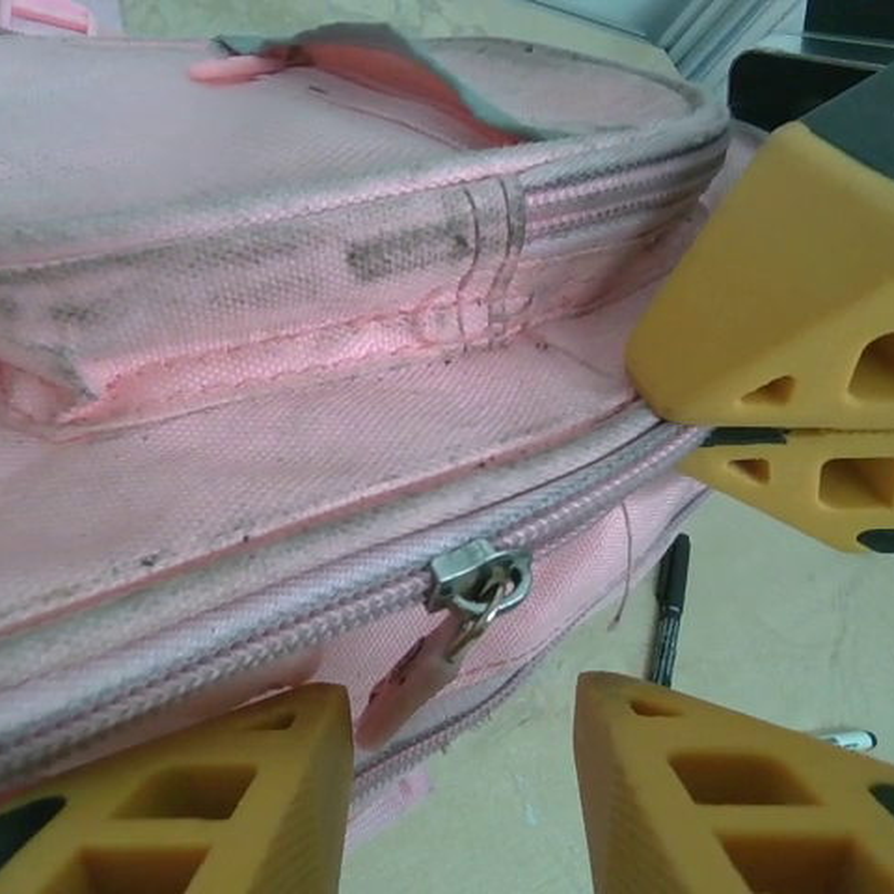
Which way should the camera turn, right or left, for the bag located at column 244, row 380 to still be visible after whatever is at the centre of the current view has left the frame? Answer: left
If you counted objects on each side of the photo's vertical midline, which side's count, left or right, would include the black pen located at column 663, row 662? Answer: right
